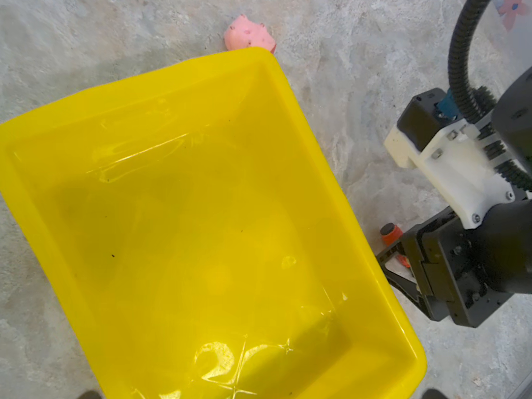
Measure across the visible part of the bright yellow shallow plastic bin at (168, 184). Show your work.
True span ~ 17.2 cm
Edges: (84, 349), (352, 214)
Apparent span = sqrt((352 - 84)**2 + (349 - 214)**2) = 300 px
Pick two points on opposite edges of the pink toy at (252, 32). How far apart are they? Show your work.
True span ~ 3.8 cm
Edges: (225, 31), (269, 34)
Apparent span = sqrt((269 - 225)**2 + (34 - 31)**2) = 44 px
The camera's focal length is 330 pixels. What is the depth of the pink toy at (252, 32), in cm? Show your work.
Distance from the camera = focal length * true span / apparent span = 330 * 3.8 / 44 = 28.5 cm
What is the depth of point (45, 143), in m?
0.177
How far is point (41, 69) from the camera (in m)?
0.244
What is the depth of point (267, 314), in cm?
26.2
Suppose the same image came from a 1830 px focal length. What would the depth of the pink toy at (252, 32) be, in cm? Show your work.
Distance from the camera = focal length * true span / apparent span = 1830 * 3.8 / 44 = 158.0 cm
